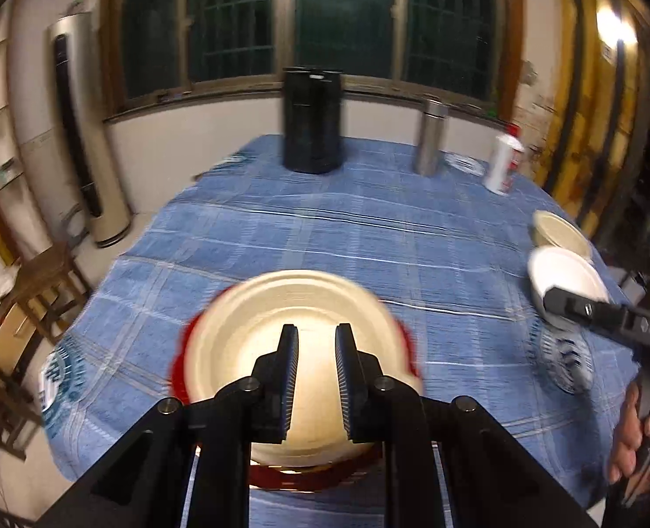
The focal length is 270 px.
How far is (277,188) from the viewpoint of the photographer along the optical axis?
511 mm

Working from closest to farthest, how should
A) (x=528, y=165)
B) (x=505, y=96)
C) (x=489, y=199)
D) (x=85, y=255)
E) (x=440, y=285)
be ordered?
(x=440, y=285), (x=489, y=199), (x=505, y=96), (x=528, y=165), (x=85, y=255)

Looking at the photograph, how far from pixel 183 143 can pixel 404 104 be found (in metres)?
1.37

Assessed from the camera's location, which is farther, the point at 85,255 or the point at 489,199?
the point at 85,255

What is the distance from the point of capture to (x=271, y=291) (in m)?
0.21

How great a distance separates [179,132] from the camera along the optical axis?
1408 millimetres

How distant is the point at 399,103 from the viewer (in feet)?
4.03

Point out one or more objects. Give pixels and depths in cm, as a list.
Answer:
- blue-clothed table (328, 237): 39.3 cm

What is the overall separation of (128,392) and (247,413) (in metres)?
0.23

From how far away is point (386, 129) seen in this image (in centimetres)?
133.6

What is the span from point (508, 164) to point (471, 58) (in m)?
1.23

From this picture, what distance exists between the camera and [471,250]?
1.267ft

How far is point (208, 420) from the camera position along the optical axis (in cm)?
6.1

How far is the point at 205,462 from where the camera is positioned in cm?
4.6

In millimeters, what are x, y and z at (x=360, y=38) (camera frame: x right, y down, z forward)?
(211, -1244, 1103)

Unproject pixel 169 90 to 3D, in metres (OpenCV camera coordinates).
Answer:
(-1.011, -1.141, 1.287)

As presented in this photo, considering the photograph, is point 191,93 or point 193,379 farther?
point 191,93

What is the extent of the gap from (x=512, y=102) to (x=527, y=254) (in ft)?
4.36
